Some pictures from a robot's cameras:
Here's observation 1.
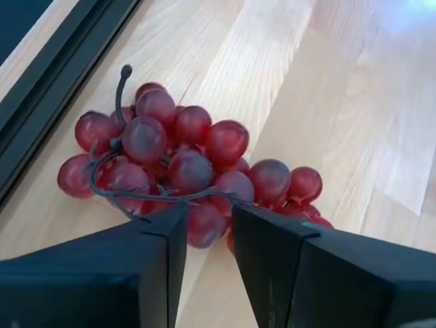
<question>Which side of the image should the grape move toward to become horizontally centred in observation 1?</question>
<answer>Right</answer>
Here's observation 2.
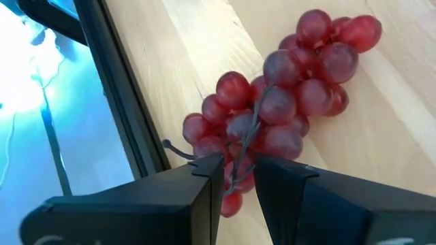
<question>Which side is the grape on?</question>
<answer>Right</answer>
